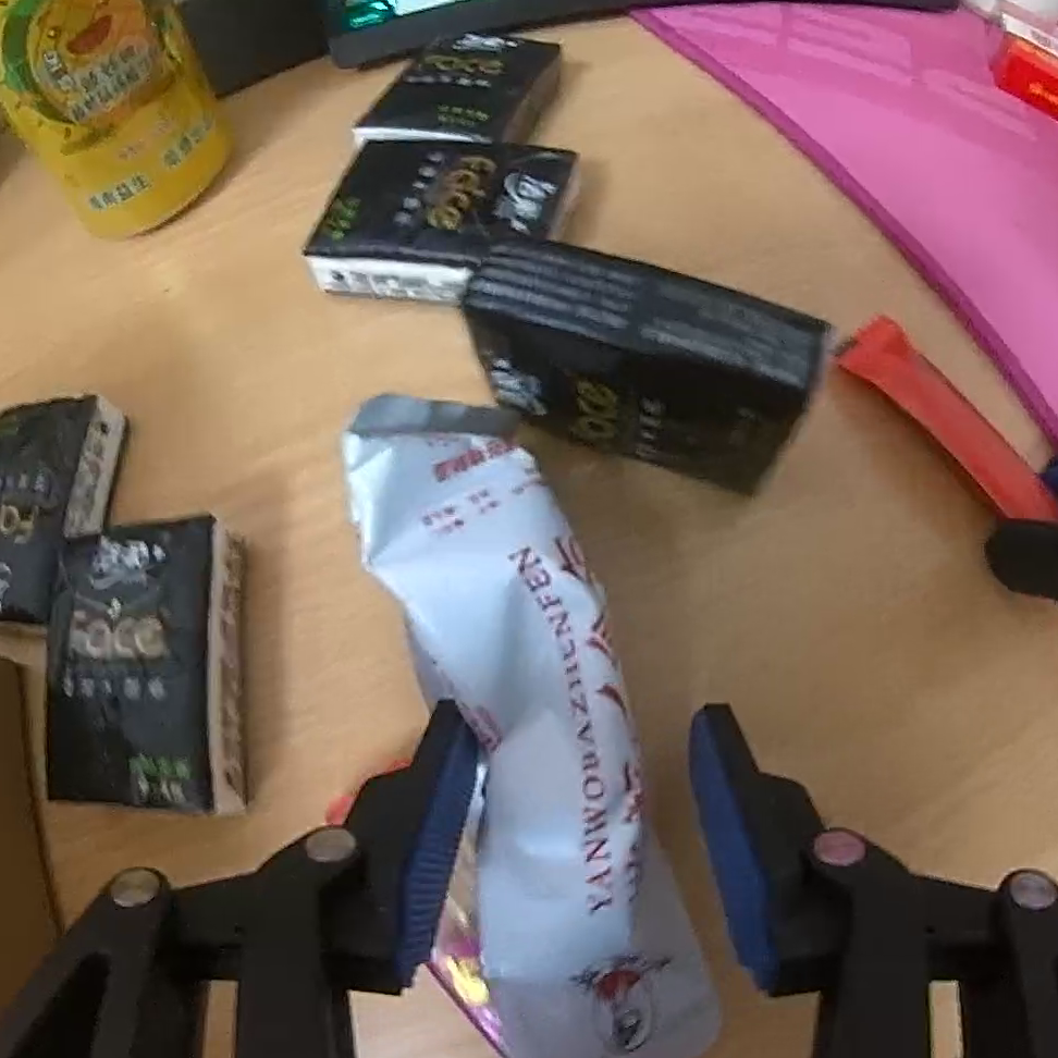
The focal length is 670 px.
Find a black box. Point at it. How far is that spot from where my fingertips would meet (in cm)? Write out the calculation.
Where the fingertips would meet: pixel (577, 709), depth ≈ 13.1 cm
Black box: pixel (642, 361), depth ≈ 10.5 cm
Ahead = object depth - fingertip depth = 10.5 - 13.1 = -2.6 cm
Right of the fingertips ≈ 1.0 cm
Down from the fingertips ≈ -6.3 cm
Total distance = √(ahead² + right² + down²) = √((-2.6)² + 1.0² + (-6.3)²) = 6.9 cm
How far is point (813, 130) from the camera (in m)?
0.178
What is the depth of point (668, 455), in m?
0.133
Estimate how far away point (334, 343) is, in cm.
15.4
